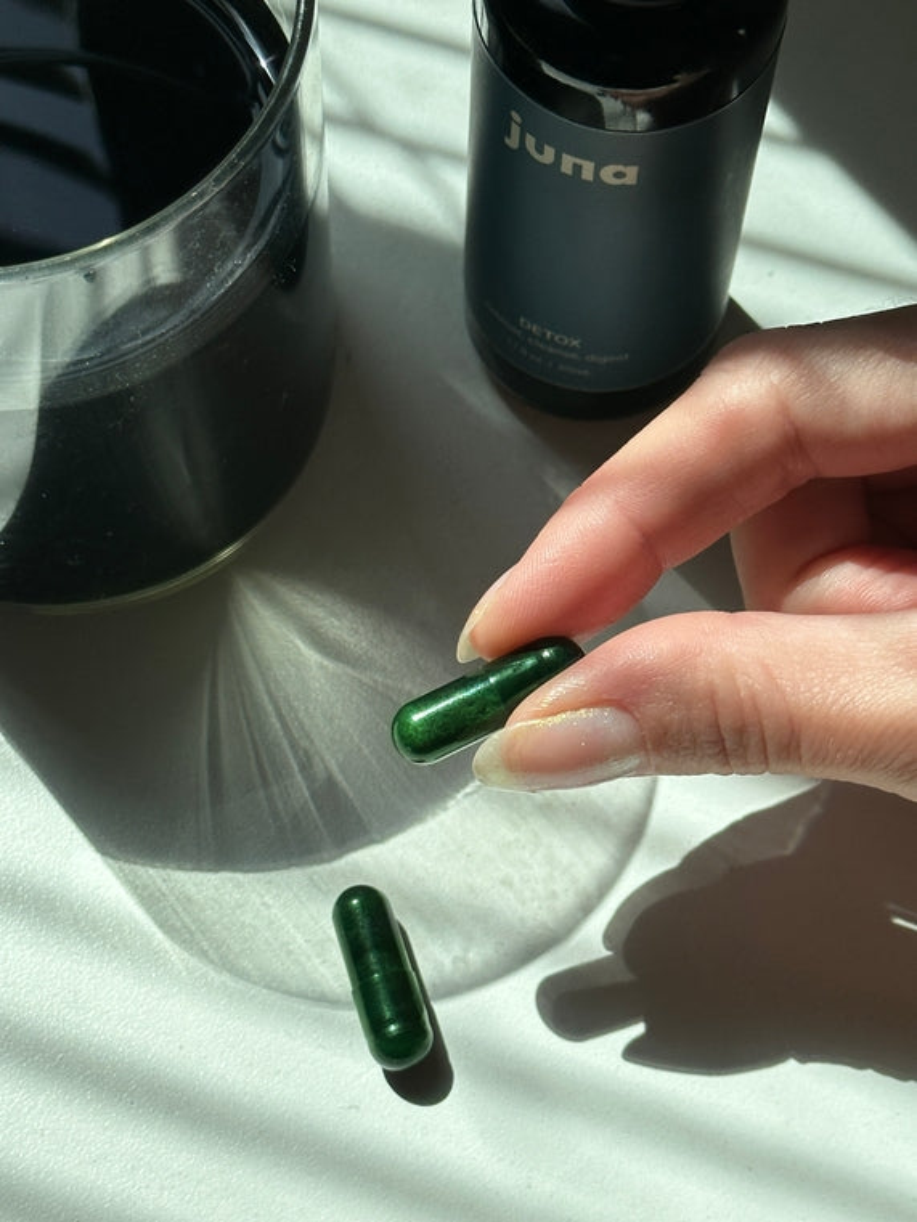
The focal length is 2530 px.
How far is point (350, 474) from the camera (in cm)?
31.3
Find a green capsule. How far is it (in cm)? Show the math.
Position in the image: (477, 700)
Edges: (397, 747), (574, 643)
Apparent size = √((574 - 397)² + (747 - 643)²) = 205 px
Actual size ≈ 2.2 cm
Depth = focal length · actual size / apparent size = 2530 · 2.2 / 205 = 27.2 cm
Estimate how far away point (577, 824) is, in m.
0.295
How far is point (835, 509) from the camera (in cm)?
30.2
